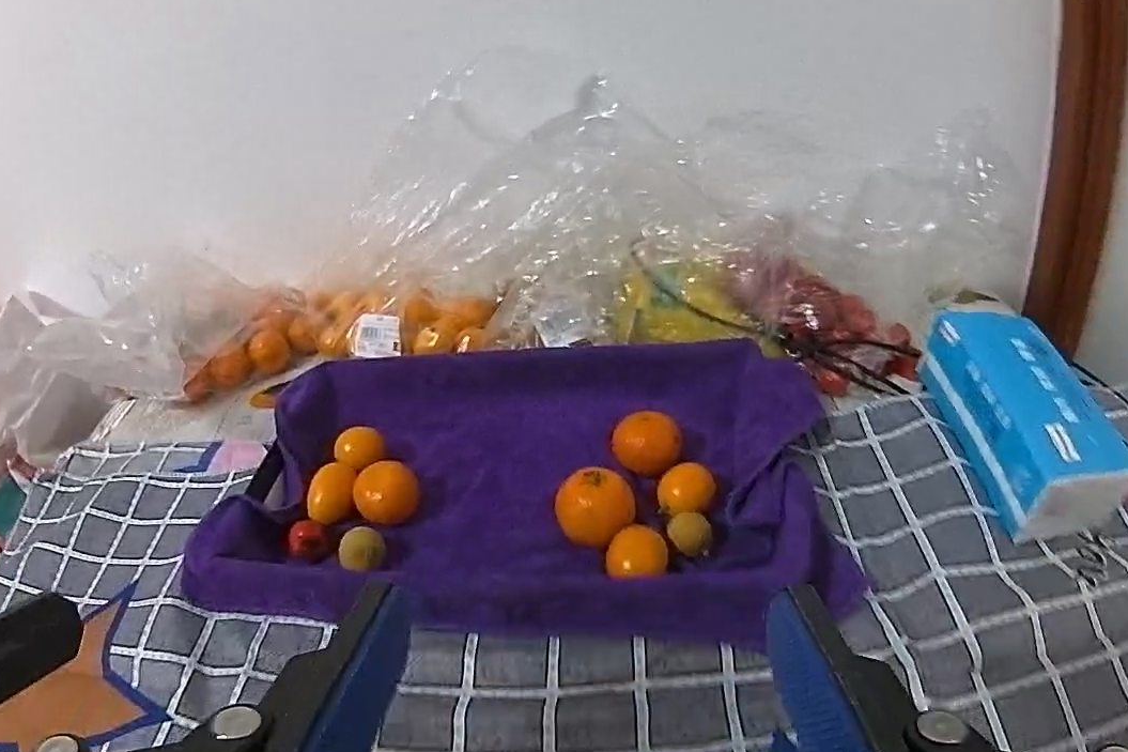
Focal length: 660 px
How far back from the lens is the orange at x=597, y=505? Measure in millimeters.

346 mm.

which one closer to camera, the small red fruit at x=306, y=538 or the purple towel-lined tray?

The small red fruit.

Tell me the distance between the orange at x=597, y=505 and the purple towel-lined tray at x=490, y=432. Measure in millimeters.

134 mm.

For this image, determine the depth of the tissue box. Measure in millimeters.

295 mm.

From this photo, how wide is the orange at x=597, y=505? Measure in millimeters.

43 mm.

